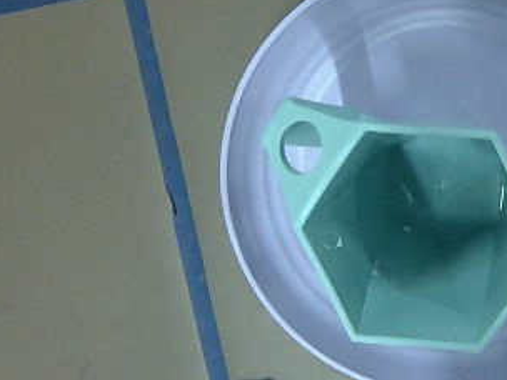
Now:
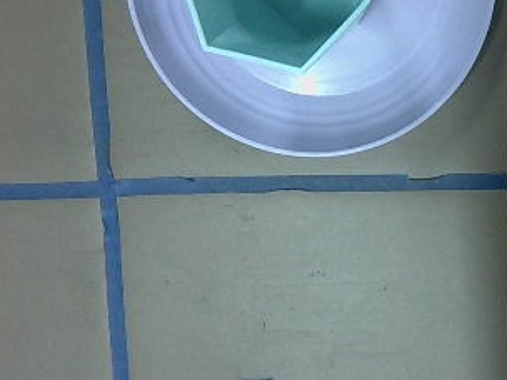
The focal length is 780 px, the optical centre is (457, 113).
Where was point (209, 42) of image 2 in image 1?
[356, 326]
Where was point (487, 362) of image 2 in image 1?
out of view
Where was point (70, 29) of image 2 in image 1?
[169, 277]
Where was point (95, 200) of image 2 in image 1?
out of view
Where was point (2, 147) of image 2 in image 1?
out of view
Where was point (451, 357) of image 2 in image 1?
out of view
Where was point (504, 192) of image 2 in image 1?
out of view
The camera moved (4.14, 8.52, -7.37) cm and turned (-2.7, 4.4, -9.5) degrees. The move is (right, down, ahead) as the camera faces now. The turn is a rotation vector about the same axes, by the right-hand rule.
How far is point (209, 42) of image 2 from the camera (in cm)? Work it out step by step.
Same point in image 1: (356, 326)
Lens distortion: small
Without the rotation = (356, 326) rotated by (2.7, -4.4, 9.5) degrees = (265, 265)
Disparity in y = 265 - 42 = 223 px
Pixels from centre = 265 - 113 = 152 px
Depth = (focal length * move down - pixels from centre * move ahead) / disparity = (780 * 8.52 - 152 * (-7.37)) / 223 = (6645.6 - (-1120.24)) / 223 = 7765.84 / 223 = 34.8 cm
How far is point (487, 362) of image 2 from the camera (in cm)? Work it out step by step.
Same point in image 1: out of view, so can't triangulate
Estimated depth: about 48.0 cm
